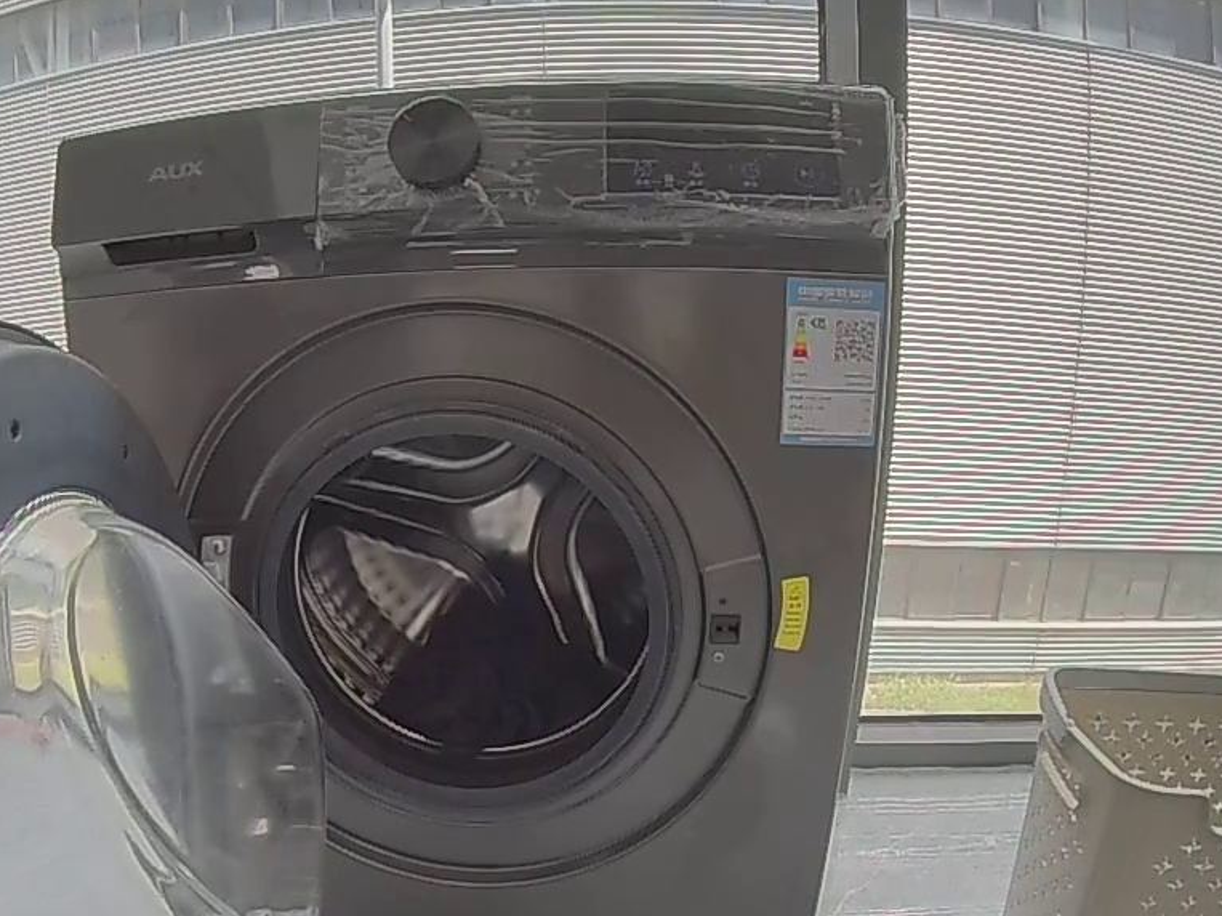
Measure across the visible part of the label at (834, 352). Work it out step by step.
Physical span: about 10.7 cm
Edges: (831, 444), (837, 281)
Span in the image = sqrt((837 - 831)^2 + (444 - 281)^2) = 163 px
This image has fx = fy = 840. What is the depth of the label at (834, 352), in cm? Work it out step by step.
Distance = focal length * physical span / span in the image = 840 * 10.7 / 163 = 55.1 cm
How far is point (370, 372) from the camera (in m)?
0.555
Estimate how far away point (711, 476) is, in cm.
55.4
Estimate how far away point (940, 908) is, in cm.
93.0
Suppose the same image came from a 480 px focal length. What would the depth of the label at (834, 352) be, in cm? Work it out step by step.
Distance = focal length * physical span / span in the image = 480 * 10.7 / 163 = 31.5 cm
